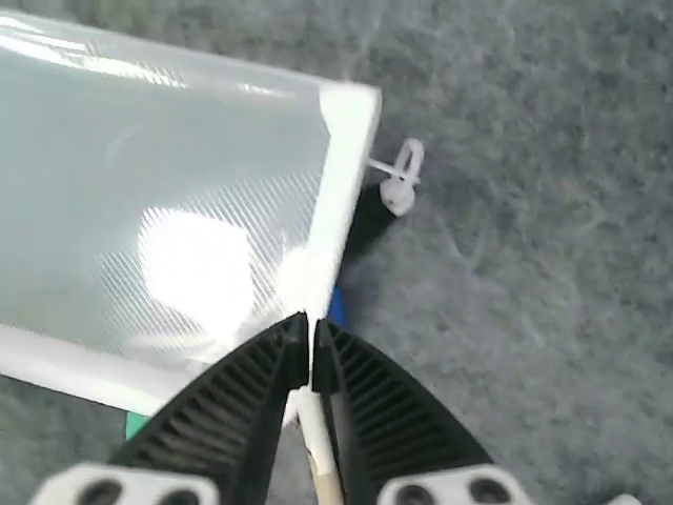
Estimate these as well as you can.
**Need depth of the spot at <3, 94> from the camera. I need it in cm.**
17.0 cm.

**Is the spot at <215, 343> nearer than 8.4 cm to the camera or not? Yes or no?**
No.

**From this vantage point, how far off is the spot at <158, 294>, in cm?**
17.6 cm.

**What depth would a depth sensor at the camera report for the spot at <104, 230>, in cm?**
17.3 cm.

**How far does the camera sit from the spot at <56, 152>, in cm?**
17.0 cm.

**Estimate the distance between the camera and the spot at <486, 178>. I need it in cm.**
17.7 cm.

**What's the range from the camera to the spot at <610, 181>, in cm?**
17.5 cm.

